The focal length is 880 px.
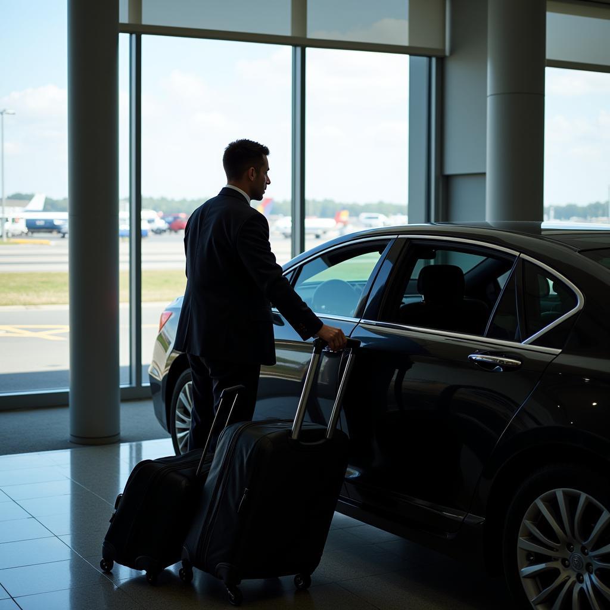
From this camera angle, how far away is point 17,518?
4352 millimetres

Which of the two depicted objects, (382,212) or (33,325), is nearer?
(33,325)

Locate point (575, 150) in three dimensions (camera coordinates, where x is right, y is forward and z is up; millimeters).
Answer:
(2883, 9336, 1646)

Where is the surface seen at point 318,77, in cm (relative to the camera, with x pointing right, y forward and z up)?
(14, 846, 220)

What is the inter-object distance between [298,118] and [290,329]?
469 centimetres

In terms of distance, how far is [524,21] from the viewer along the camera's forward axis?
685 centimetres

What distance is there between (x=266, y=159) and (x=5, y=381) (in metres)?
4.32

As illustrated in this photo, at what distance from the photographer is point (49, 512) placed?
4.47 m

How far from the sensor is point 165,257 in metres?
7.92

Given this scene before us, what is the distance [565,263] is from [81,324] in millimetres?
3909

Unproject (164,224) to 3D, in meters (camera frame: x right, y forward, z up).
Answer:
(-1.26, 7.87, 0.72)

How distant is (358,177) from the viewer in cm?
877

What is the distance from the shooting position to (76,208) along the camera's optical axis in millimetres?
5945

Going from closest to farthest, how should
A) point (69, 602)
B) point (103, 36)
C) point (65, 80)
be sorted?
point (69, 602), point (103, 36), point (65, 80)

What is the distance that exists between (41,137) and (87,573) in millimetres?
4793

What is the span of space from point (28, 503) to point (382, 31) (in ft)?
19.1

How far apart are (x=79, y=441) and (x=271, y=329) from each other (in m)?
2.88

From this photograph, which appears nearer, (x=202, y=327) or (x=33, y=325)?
(x=202, y=327)

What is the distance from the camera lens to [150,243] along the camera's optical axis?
25.7 ft

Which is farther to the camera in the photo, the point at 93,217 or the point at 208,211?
the point at 93,217

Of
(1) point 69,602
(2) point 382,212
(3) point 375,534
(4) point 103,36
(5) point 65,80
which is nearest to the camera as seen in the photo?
(1) point 69,602

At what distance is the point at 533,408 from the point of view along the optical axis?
277 centimetres

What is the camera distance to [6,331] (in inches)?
289
